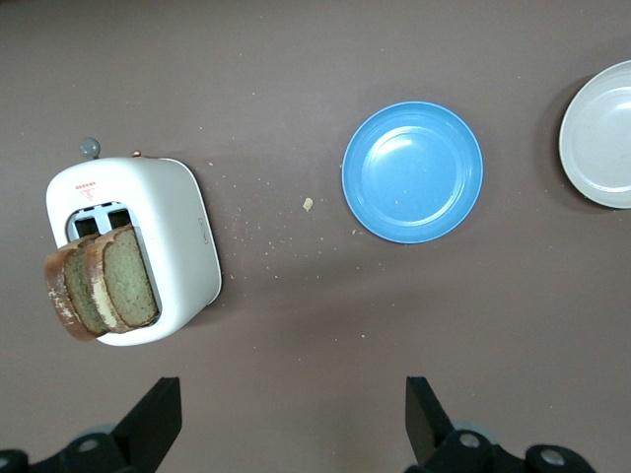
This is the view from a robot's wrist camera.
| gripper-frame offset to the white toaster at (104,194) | Left 231 millimetres, up 91 millimetres, forward 271 millimetres |
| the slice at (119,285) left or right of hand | Left |
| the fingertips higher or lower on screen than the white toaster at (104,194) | Lower |
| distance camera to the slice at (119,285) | 396 millimetres |
